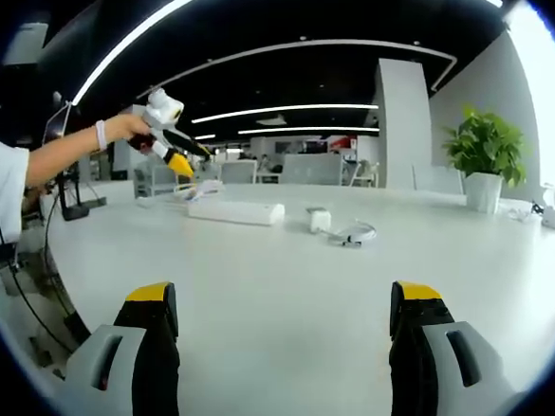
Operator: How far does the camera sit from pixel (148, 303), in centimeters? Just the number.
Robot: 7.4
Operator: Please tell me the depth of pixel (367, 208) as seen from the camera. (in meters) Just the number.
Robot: 0.510
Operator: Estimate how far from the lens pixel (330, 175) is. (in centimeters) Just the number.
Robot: 141.3
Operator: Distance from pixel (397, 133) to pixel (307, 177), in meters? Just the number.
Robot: 2.517
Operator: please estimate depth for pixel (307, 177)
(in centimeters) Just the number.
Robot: 151.3
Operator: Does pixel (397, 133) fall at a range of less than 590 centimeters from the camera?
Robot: Yes.
